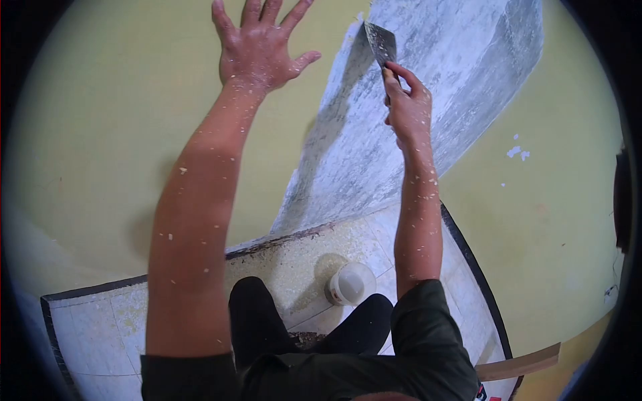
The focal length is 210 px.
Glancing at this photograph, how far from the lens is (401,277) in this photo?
32.2 centimetres

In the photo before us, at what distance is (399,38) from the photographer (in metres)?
0.28

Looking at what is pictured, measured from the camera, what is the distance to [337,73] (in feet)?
1.05

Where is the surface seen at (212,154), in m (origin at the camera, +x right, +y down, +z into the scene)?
(-0.098, -0.044, 0.171)

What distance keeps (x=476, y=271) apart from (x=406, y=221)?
5.817ft

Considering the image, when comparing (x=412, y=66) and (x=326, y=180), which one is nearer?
(x=412, y=66)

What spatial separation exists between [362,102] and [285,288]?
0.83 metres

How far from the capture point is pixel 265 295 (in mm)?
650

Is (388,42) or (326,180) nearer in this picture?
(388,42)

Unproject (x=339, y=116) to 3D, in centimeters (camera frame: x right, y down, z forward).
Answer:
(4.9, -19.0, 42.9)

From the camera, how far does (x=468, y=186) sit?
1.37 m

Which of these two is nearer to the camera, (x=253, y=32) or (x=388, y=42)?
(x=253, y=32)

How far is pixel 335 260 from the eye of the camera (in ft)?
3.52

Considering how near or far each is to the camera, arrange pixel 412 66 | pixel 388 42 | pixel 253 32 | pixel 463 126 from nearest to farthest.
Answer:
1. pixel 253 32
2. pixel 388 42
3. pixel 412 66
4. pixel 463 126

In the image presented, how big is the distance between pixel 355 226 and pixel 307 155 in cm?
81.7

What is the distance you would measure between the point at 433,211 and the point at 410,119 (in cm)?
13.6

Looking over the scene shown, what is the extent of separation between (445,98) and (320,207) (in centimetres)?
64.4

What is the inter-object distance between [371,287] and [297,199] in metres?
0.58

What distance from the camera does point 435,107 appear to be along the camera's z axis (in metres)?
0.56

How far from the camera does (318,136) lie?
0.46m

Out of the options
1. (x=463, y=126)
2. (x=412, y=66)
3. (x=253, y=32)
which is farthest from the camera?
(x=463, y=126)

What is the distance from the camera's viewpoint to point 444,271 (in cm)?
126.2

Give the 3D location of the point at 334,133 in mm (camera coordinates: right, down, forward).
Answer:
(44, -165, 480)
